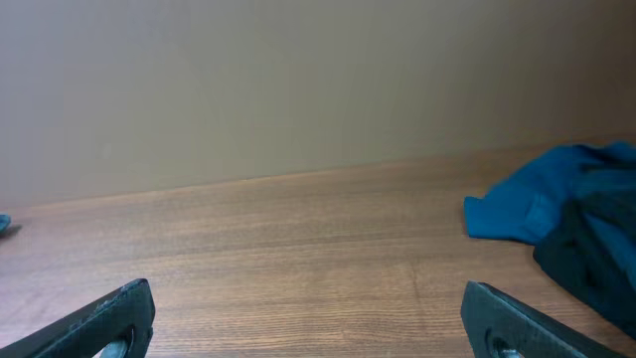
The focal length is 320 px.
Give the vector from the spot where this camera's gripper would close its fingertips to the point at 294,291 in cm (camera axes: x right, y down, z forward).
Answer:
(-2.2, 9.1, 26.0)

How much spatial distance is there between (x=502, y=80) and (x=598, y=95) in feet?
0.565

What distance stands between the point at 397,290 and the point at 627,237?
8.62 inches

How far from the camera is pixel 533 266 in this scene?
0.337 metres

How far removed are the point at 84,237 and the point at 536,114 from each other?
0.810m

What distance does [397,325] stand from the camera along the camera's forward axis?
297 mm

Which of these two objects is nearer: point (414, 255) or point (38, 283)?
point (414, 255)

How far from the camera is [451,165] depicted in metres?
0.573

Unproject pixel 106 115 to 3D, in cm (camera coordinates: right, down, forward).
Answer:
(-39.2, -11.7, 60.2)

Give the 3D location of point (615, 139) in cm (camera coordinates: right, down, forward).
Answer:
(53.3, -6.8, 56.6)

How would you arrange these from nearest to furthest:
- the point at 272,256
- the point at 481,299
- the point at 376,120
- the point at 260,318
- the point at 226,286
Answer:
the point at 481,299, the point at 260,318, the point at 226,286, the point at 272,256, the point at 376,120

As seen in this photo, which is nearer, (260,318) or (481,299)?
(481,299)

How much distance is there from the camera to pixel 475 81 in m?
0.548

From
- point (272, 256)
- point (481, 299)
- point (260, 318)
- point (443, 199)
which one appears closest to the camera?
point (481, 299)

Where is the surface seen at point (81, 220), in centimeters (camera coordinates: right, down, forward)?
(-43.4, 7.9, 59.4)

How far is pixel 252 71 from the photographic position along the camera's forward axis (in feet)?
1.820

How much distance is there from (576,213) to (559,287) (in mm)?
102

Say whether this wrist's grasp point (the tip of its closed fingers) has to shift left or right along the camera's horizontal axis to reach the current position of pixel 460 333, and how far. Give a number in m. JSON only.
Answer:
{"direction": "right", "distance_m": 0.127}

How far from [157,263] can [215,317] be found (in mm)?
154

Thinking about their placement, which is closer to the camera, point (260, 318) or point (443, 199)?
point (260, 318)

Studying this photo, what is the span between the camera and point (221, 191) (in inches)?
24.37

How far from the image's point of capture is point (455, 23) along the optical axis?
19.99 inches

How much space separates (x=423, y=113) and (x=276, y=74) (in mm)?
270

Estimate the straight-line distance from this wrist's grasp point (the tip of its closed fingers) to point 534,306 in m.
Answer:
0.295

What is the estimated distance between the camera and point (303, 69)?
0.550m

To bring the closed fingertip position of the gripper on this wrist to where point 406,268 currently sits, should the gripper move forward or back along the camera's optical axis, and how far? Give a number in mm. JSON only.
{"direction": "forward", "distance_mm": 265}

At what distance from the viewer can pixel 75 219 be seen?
603 millimetres
